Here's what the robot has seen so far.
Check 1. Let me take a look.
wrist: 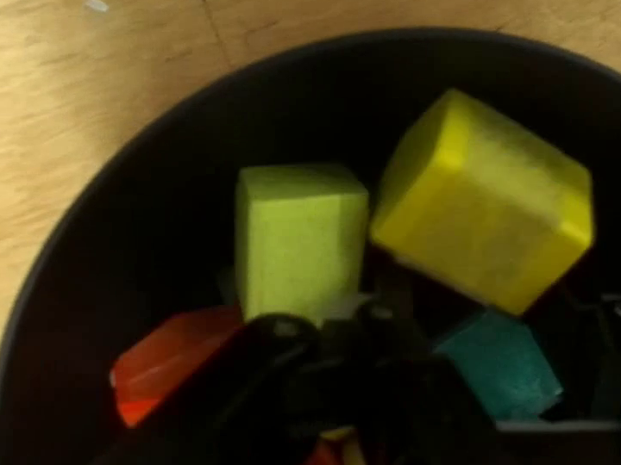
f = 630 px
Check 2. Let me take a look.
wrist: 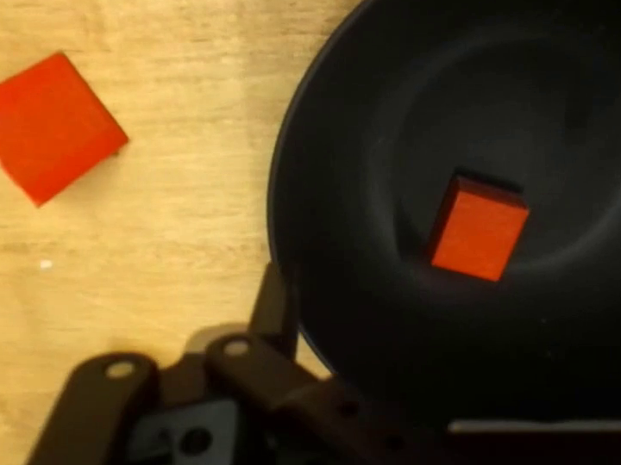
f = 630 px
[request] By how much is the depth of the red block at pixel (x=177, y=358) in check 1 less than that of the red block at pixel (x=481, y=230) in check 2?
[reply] 87 mm
